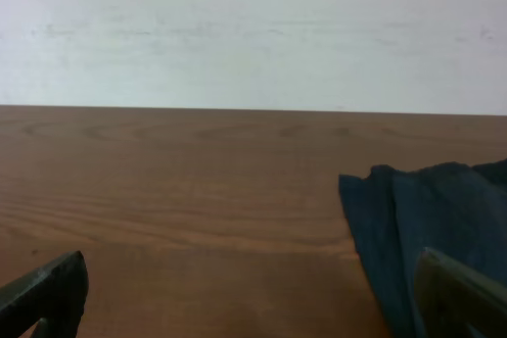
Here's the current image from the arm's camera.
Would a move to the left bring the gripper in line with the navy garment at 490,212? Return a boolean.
False
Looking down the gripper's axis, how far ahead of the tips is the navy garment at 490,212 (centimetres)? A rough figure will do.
21 cm.
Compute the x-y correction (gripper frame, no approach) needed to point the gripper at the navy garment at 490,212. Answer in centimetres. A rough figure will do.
Right 25 cm, down 12 cm.
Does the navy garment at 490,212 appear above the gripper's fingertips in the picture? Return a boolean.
True.
